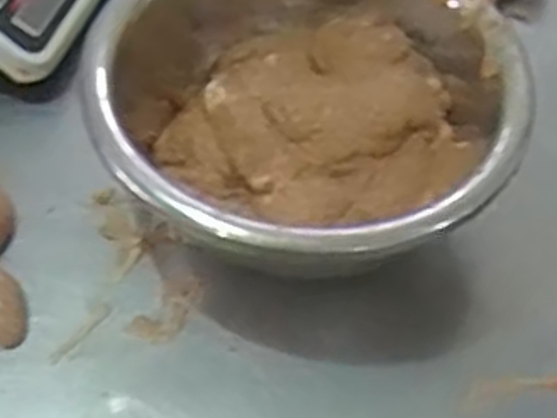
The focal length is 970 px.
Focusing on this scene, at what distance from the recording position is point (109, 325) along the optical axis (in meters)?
0.642

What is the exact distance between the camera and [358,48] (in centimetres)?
73.0

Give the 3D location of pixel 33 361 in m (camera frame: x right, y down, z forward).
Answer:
(-0.159, 0.099, 0.627)

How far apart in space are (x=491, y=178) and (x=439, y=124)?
118 mm

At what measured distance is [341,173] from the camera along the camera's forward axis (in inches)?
26.62

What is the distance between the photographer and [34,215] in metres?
0.709

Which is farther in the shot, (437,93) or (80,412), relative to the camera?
(437,93)

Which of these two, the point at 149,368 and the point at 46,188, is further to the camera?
the point at 46,188

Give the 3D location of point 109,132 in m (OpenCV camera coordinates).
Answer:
(-0.104, -0.046, 0.602)

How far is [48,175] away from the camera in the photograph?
0.727 meters

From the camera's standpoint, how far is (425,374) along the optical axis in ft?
2.065

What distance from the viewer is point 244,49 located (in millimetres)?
760

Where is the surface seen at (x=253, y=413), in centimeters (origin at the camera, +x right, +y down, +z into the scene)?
(-1.6, 12.9, 60.8)

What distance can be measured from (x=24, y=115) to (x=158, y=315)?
0.720 feet

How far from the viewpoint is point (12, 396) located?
60.9 centimetres

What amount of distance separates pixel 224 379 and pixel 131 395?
6.0 centimetres

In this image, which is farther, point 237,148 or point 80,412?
point 237,148

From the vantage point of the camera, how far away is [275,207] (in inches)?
25.94

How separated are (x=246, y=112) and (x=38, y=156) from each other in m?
0.167

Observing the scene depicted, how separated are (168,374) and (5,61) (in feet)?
0.923

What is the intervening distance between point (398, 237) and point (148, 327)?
18.3 centimetres
